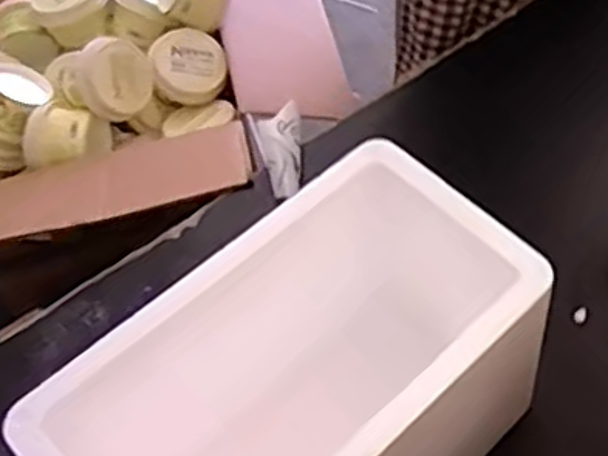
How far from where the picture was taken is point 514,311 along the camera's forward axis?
500 millimetres

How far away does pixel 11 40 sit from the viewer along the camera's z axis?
3.519ft

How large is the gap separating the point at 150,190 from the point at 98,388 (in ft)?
1.008

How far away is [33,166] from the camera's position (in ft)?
3.042

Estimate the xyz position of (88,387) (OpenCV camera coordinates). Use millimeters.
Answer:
(-119, 88, 535)

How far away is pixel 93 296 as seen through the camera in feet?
2.577

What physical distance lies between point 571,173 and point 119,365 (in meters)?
0.864

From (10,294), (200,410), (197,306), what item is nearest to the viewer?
(197,306)

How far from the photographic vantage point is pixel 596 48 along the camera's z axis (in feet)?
3.761

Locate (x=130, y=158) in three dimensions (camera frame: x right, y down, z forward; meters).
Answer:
(-0.169, -0.071, 0.907)

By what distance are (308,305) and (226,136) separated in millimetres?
301

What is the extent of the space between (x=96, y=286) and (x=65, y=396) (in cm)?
26.8

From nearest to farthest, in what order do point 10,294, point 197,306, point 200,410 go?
point 197,306
point 200,410
point 10,294

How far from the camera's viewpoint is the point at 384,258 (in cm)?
61.6

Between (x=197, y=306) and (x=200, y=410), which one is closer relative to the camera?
(x=197, y=306)

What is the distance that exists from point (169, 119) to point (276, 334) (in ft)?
1.476

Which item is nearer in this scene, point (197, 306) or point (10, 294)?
point (197, 306)

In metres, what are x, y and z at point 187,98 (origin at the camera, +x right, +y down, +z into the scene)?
(-0.127, -0.147, 1.002)

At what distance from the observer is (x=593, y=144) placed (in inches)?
47.48

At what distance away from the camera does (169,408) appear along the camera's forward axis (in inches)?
23.86

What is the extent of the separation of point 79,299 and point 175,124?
280mm

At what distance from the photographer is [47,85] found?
98.3 centimetres
